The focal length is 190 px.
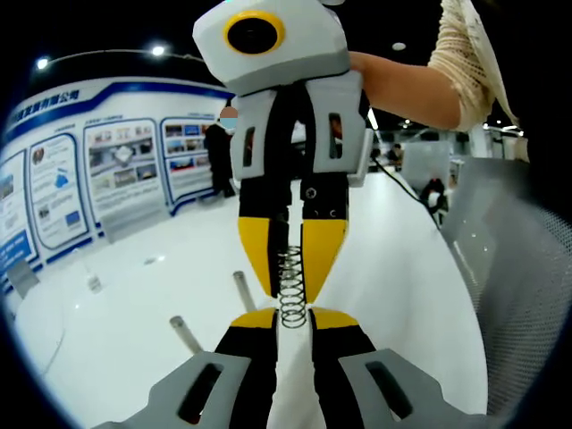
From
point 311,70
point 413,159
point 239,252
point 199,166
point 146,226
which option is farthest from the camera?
point 199,166

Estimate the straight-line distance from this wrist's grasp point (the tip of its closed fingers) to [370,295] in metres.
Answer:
0.119

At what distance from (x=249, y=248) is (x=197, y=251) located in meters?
0.358

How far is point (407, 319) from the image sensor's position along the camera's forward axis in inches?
5.49

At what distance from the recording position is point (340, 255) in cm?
29.3

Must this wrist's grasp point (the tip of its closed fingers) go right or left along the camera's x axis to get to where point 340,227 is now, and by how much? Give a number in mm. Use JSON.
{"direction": "right", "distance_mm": 19}

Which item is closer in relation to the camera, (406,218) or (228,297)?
(228,297)

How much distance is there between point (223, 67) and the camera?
0.243ft

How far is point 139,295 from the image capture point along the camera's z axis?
0.753 ft

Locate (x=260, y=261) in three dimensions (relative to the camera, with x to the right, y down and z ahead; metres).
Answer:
(-0.016, 0.023, 0.100)

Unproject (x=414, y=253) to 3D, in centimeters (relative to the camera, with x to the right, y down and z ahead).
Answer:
(19.5, 5.4, 24.8)

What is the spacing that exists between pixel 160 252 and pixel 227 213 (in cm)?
38.0

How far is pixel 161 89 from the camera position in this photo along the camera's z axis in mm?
1536

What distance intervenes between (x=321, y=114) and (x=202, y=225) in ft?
2.125

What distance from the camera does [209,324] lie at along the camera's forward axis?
17.7 centimetres

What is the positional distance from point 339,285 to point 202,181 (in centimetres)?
244.5

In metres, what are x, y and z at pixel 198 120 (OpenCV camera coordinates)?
(-1.240, -1.354, 2.128)

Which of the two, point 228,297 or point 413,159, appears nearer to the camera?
point 228,297

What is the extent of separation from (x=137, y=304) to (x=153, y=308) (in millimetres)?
45

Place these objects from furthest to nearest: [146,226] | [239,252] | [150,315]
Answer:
[146,226] > [239,252] > [150,315]

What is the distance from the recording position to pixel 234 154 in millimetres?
109

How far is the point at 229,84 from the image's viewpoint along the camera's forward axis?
0.089 meters

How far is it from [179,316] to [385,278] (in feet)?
0.755

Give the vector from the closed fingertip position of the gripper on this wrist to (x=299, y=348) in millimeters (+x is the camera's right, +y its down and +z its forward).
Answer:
(6, 56, 25)

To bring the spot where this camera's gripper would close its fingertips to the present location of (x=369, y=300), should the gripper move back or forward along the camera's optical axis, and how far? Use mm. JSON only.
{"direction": "forward", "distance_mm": 67}

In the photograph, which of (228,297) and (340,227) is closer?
(340,227)

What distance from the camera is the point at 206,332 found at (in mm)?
166
